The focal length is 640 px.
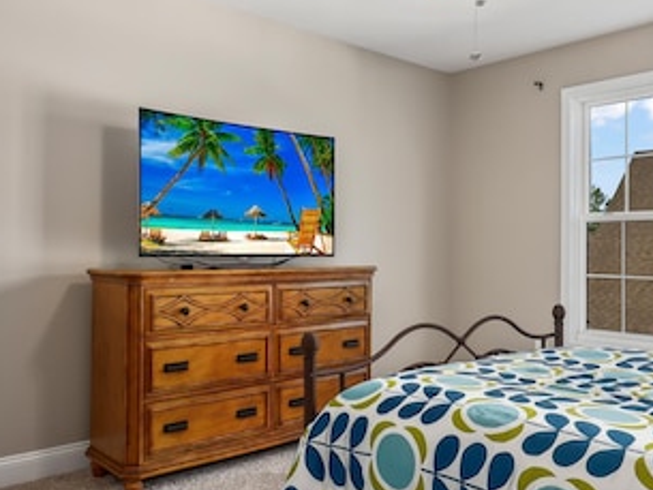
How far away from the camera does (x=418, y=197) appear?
4.64 m

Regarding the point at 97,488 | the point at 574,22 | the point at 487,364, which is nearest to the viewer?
the point at 487,364

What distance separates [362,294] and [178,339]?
1.17 meters

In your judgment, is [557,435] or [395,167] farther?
[395,167]

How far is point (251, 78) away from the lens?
366 centimetres

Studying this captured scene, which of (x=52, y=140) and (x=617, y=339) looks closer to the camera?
(x=52, y=140)

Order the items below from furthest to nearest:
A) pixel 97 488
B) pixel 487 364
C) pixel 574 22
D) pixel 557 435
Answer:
1. pixel 574 22
2. pixel 97 488
3. pixel 487 364
4. pixel 557 435

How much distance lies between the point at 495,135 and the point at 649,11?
126cm

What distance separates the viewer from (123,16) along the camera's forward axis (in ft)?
10.2

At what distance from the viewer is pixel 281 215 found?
3499 millimetres

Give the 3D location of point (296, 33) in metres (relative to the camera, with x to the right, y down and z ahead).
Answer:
(-0.19, -1.31, 3.89)

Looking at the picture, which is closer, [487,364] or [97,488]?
[487,364]

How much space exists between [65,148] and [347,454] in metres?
2.01

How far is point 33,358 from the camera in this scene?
2861mm

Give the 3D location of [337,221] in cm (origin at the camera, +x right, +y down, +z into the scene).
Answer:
(6, -16, 409)

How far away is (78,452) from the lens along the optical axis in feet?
9.84

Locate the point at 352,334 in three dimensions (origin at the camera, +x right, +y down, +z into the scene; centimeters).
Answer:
(13, 49, 351)

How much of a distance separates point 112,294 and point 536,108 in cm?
309

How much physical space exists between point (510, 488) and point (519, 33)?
321 centimetres

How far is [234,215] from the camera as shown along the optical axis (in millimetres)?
3278

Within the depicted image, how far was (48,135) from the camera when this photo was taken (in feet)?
9.47

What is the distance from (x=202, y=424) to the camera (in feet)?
9.53

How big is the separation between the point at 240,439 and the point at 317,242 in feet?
3.96
